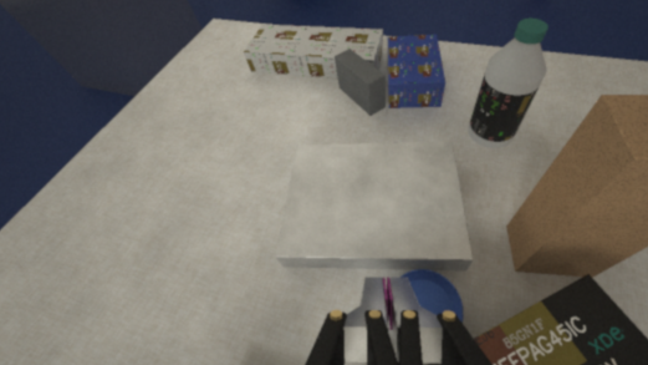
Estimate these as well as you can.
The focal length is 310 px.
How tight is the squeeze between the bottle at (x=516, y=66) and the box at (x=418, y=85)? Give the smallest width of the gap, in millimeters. 55
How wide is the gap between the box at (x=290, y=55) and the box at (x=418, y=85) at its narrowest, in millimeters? 14
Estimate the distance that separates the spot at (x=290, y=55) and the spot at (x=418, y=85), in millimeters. 243
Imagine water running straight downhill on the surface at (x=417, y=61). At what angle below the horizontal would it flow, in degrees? 0
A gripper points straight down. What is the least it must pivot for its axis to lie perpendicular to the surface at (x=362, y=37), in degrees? 0
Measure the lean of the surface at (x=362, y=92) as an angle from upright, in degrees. 0
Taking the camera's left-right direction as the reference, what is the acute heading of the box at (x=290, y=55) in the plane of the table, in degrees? 16
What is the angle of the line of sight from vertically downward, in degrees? 34
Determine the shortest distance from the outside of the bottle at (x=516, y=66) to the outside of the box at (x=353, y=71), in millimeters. 137
